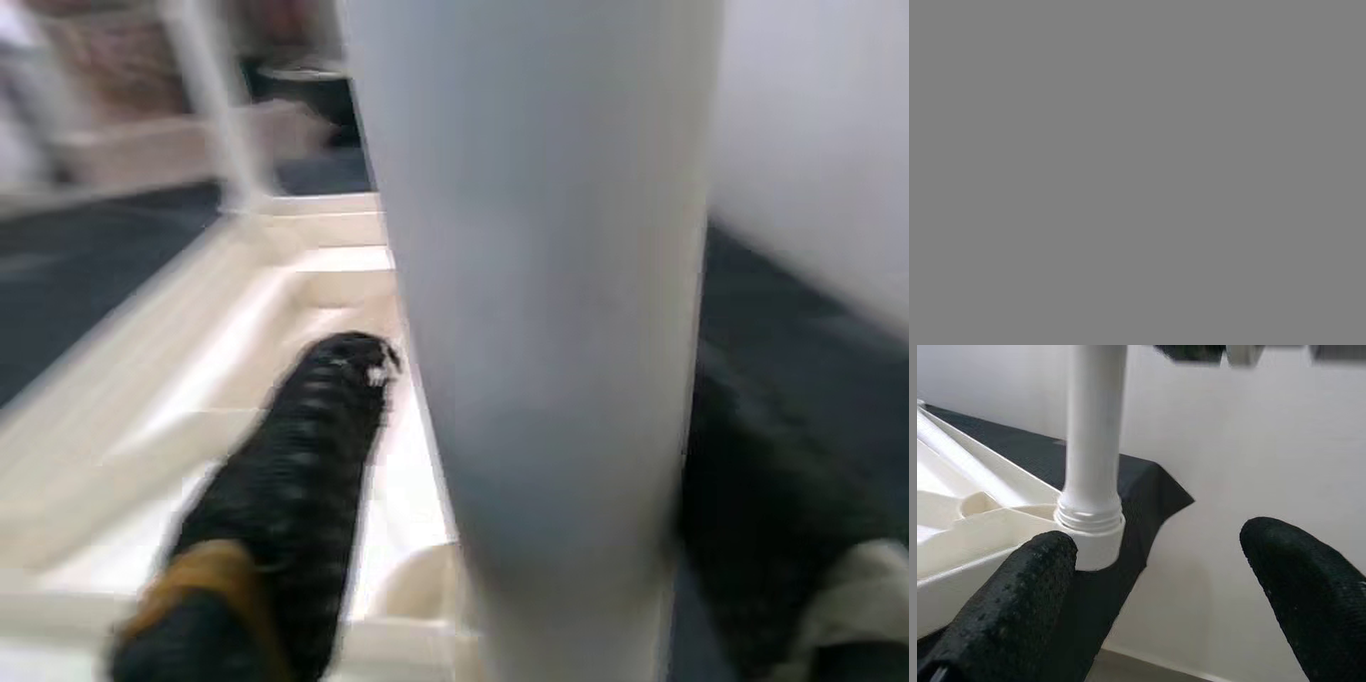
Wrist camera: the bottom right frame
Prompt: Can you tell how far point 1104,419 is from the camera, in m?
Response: Estimated at 0.197 m.

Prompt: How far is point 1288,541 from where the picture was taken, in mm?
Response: Somewhere near 79 mm.

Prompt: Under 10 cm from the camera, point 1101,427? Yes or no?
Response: no

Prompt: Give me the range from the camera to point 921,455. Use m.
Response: The camera is 0.318 m from point 921,455.

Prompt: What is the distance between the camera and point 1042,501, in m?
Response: That's 0.257 m.

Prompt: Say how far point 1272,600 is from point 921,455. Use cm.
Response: Roughly 38.1 cm in a straight line.

